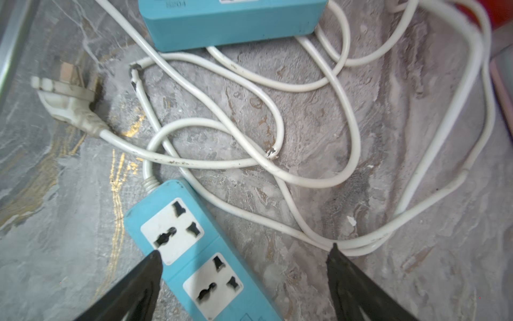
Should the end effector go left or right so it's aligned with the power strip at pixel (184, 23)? left
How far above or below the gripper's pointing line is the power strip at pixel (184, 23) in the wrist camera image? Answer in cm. 11 cm up
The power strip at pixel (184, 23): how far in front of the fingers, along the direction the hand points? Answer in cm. 11 cm
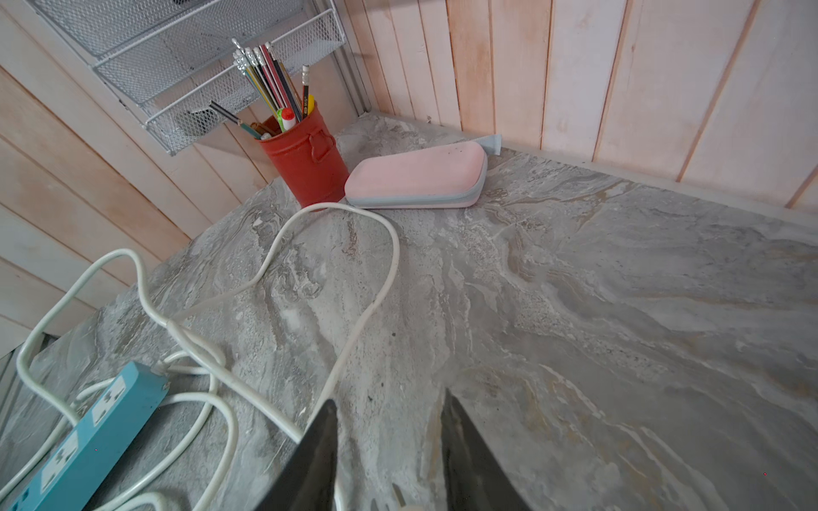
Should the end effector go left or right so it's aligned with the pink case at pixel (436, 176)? right
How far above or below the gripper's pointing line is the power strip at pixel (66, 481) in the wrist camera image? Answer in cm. 18 cm down
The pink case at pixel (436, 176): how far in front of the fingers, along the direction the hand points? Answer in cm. 25 cm
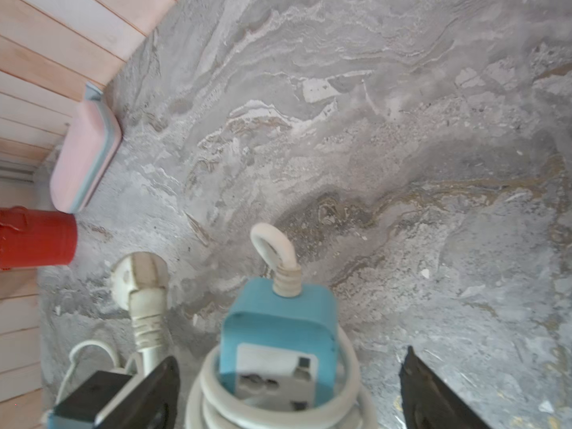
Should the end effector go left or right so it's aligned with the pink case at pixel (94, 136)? left
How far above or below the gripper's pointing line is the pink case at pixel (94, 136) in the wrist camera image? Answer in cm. 2 cm up
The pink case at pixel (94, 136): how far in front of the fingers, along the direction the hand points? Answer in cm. 32 cm
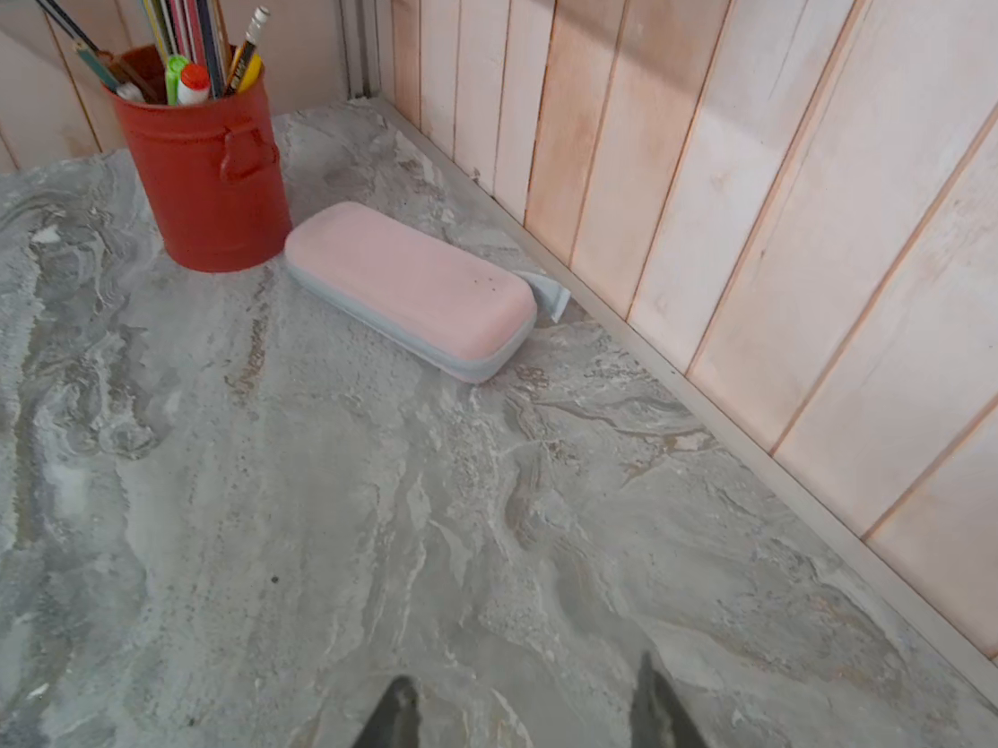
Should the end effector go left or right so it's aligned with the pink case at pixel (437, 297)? left
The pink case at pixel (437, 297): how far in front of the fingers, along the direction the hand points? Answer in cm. 29 cm
